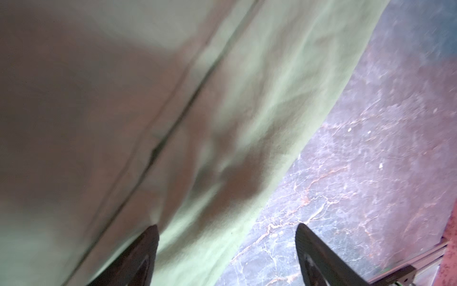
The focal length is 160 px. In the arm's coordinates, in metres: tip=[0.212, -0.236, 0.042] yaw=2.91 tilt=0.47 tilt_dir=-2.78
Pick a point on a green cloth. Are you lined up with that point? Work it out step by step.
Green cloth: at (208, 84)
Where the gripper would land: (209, 204)
Gap right in the picture ≈ 0.002 m
Gap up in the picture ≈ 0.082 m
Picture right, in the arm's axes = (cos(yaw), sin(yaw)) = (cos(2.91), sin(2.91)) = (-0.973, 0.230)
Picture up, in the arm's axes = (-sin(yaw), cos(yaw)) = (-0.230, -0.973)
Move = gap right · picture right + gap up · picture up = 0.002 · (-0.973, 0.230) + 0.082 · (-0.230, -0.973) = (-0.021, -0.079) m
Goal = tip + move = (0.212, -0.236) + (-0.021, -0.079) = (0.191, -0.315) m
Length of the move = √((-0.021)² + (-0.079)²) = 0.082 m
Lined up (within 0.02 m)? 0.082 ≥ 0.02, so no
